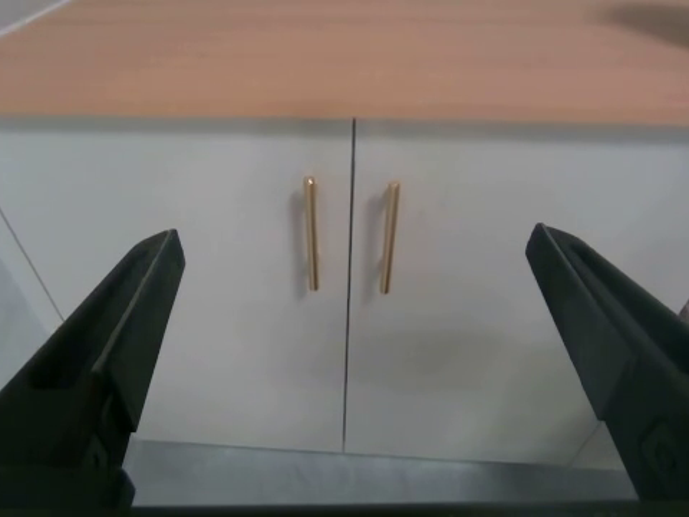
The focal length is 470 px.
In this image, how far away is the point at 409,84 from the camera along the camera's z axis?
418mm

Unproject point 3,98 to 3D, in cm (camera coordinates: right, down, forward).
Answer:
(-29.4, -13.8, 38.6)

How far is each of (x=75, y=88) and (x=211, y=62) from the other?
0.416 ft

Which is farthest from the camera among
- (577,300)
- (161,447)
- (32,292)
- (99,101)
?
(161,447)

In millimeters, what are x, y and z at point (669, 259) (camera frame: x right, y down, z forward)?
(351, 1, 519)

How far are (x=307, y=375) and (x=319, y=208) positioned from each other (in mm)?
306

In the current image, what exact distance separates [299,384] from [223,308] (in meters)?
0.195

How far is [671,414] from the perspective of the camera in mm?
78

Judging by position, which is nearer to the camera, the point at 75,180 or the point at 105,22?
the point at 75,180

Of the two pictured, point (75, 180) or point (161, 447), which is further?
point (161, 447)

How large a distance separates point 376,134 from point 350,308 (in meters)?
0.235

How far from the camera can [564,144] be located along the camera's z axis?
419 millimetres

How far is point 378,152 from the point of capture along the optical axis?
42.6 cm

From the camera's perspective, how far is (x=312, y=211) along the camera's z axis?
45.3 cm

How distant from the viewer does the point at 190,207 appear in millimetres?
466

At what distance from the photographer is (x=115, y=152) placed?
42.2 cm

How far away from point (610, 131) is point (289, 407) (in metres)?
0.579

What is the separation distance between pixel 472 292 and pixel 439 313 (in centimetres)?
5.1

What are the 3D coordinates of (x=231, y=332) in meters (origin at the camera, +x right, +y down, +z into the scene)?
(-0.150, 0.097, 0.609)

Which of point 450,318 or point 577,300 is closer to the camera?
point 577,300

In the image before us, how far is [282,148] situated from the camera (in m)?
0.422

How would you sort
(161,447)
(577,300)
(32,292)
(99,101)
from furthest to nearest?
(161,447) > (32,292) > (99,101) > (577,300)

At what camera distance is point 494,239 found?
497mm
